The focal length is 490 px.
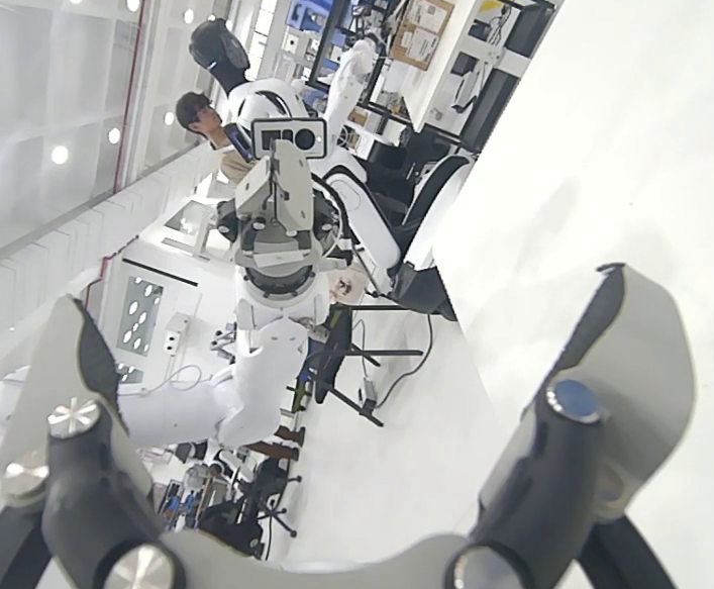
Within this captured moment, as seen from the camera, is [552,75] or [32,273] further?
[32,273]

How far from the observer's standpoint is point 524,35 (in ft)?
6.861

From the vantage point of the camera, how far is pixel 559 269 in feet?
1.251

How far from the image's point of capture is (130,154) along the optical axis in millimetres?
5528

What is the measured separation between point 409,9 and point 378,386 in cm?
219.5

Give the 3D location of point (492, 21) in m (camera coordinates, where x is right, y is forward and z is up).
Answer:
(0.719, 2.355, 1.445)

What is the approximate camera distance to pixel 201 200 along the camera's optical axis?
5.848 meters

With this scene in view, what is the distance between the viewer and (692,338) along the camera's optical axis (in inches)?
9.91

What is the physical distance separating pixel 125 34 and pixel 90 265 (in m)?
2.774

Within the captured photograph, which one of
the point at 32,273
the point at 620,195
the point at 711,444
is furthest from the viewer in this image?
the point at 32,273

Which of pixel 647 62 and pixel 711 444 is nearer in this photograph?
pixel 711 444

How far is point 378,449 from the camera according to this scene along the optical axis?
2713mm

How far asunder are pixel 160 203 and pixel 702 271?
6.322 m

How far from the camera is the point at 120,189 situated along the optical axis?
18.388 ft

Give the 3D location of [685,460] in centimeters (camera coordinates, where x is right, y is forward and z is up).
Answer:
(15.9, 23.4, -7.8)

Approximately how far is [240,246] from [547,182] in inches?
11.75

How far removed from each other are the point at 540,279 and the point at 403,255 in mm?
1748

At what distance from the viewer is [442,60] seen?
149.6 centimetres

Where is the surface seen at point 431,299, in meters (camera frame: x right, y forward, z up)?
(0.333, 2.001, -0.003)

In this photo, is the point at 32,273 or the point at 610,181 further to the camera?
the point at 32,273

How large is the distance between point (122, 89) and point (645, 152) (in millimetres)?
6288

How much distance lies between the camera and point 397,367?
2.812 metres

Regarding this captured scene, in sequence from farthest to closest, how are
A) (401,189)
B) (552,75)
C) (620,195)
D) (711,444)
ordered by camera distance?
(401,189) > (552,75) > (620,195) > (711,444)
